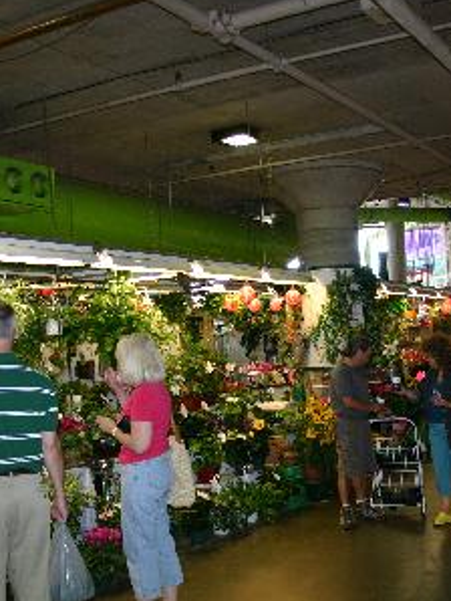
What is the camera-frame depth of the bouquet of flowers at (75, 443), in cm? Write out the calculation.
Opposite edges: (71, 415), (77, 466)
Real size parallel to the image plane ≈ 36.6 cm
Size in pixels = √((77 - 71)² + (466 - 415)²) = 51 px
Focal length ≈ 850 px
Depth = focal length · real size / size in pixels = 850 · 36.6 / 51 = 610.0 cm
